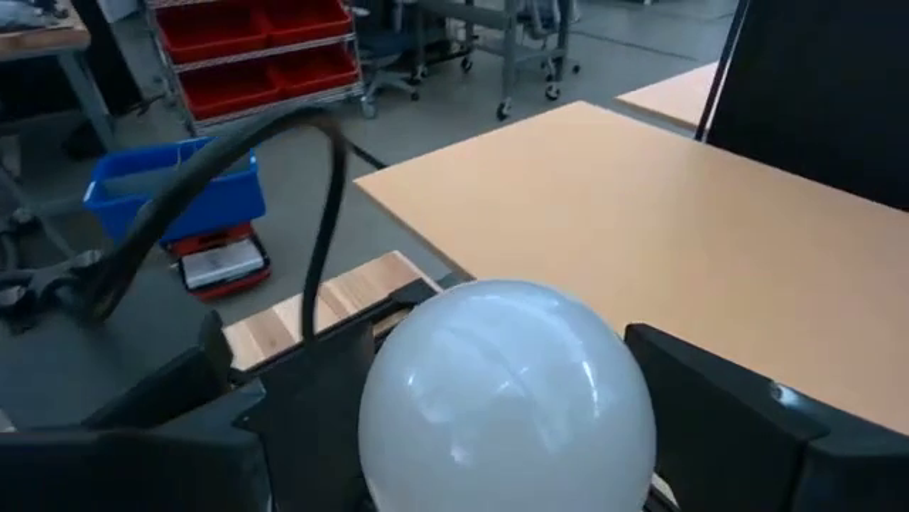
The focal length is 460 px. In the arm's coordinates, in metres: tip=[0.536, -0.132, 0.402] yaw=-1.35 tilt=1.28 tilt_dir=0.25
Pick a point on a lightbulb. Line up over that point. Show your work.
Lightbulb: at (506, 391)
Going straight down, the gripper lands: below the picture
Error right in the picture ≈ -0.001 m
Error up in the picture ≈ -0.025 m (as if seen from straight overhead; perspective puts the point's pixel above the landing spot)
Picture right, in the arm's axes = (cos(yaw), sin(yaw)) = (cos(-1.35), sin(-1.35)) = (0.219, -0.976)
Picture up, in the arm's axes = (-sin(yaw), cos(yaw)) = (0.976, 0.219)
Move = error right × picture right + error up × picture up = -0.001 × (0.219, -0.976) + (-0.025) × (0.976, 0.219) = (-0.025, -0.004) m
Target = tip + move = (0.536, -0.132) + (-0.025, -0.004) = (0.511, -0.136) m
Length of the move = √((-0.025)² + (-0.004)²) = 0.025 m
Lined up to begin with (within 0.02 m)? 0.025 ≥ 0.02, so no
